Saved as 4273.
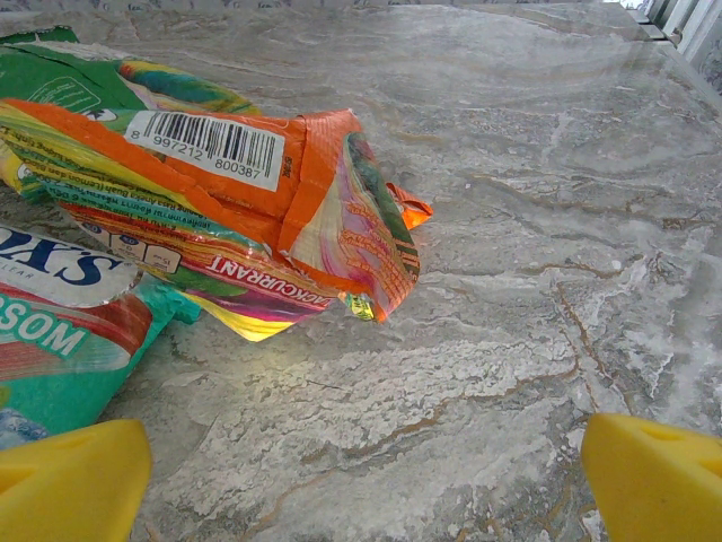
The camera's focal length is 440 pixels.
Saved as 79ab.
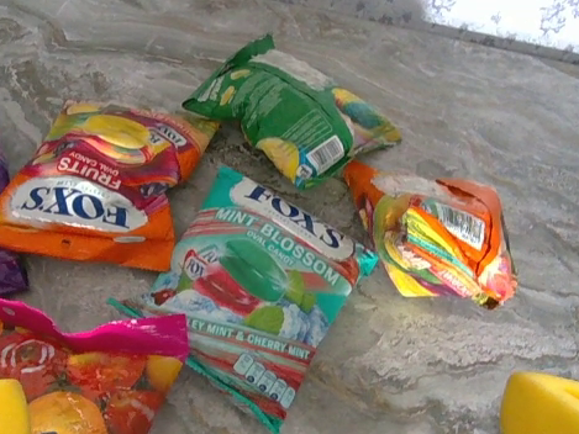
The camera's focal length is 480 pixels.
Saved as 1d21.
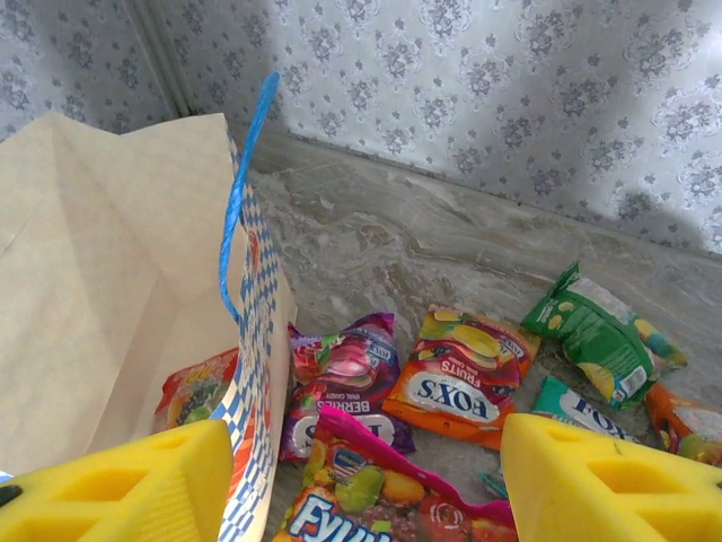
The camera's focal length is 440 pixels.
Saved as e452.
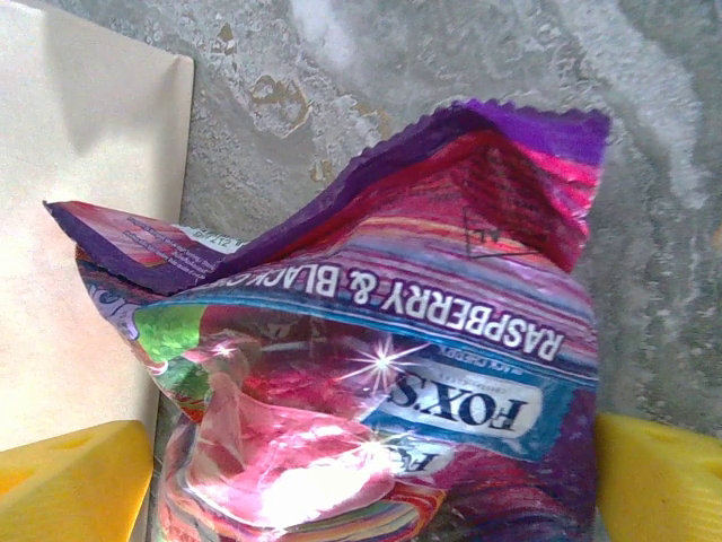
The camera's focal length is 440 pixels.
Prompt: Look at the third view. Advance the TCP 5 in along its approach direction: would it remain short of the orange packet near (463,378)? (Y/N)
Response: Y

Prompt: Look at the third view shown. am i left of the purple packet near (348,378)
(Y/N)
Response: N

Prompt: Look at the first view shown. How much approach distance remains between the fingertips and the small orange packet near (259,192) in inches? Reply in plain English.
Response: I'd say 1.5 in.

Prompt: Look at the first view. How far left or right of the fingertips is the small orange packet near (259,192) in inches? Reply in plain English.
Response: 1.0 in left, approximately.

